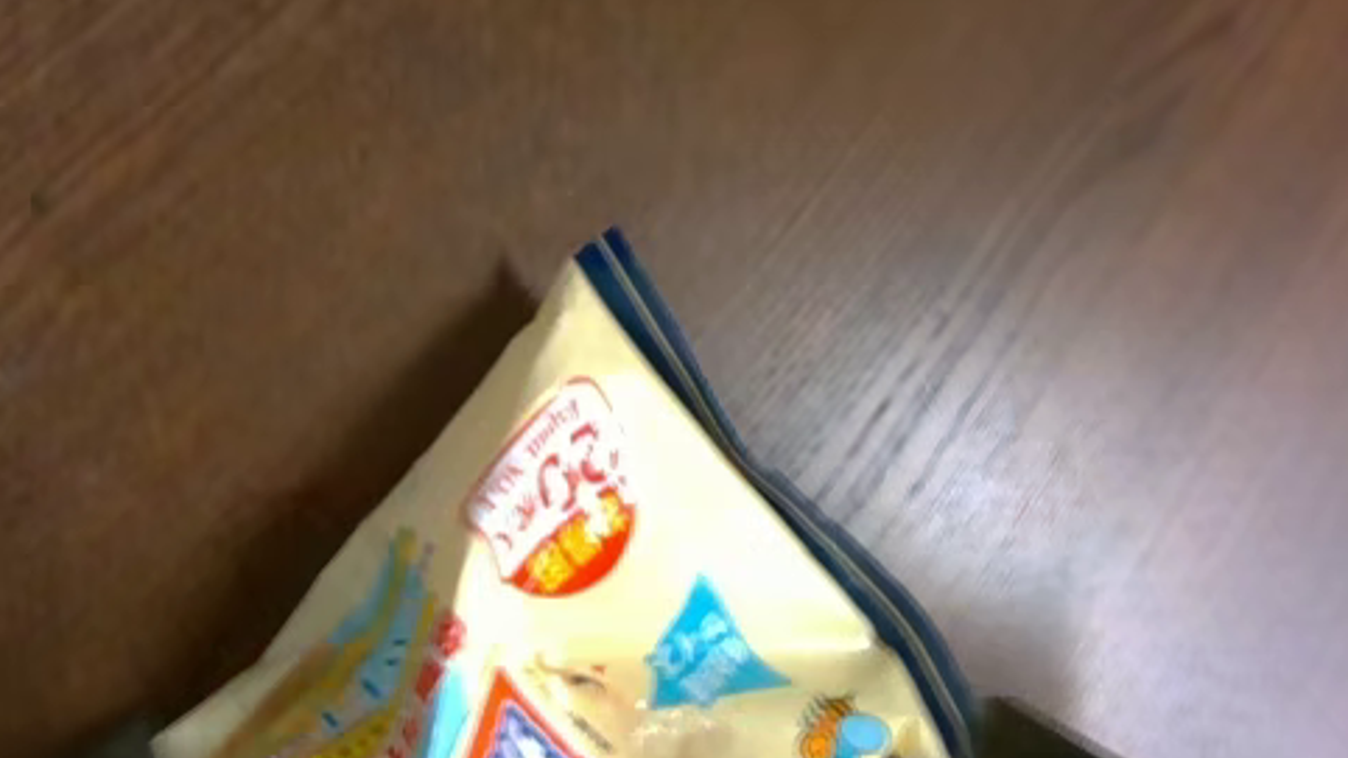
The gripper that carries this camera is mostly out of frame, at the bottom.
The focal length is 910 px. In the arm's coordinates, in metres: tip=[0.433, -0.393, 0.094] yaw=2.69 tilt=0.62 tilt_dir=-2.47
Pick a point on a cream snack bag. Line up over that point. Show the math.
Cream snack bag: pixel (597, 672)
Spot straight below the gripper: (465, 672)
Offset right in the image ≈ 0.028 m
Offset up in the image ≈ -0.004 m
Image right, in the arm's axes = (cos(yaw), sin(yaw)) = (cos(2.69), sin(2.69)) = (-0.900, 0.436)
Image up, in the arm's axes = (-sin(yaw), cos(yaw)) = (-0.436, -0.900)
Move = offset right × image right + offset up × image up = 0.028 × (-0.900, 0.436) + (-0.004) × (-0.436, -0.900) = (-0.023, 0.016) m
Target = tip + move = (0.433, -0.393) + (-0.023, 0.016) = (0.410, -0.377) m
Distance to move = √((-0.023)² + 0.016²) = 0.028 m
Lined up already (within 0.02 m)? 0.028 ≥ 0.02, so no
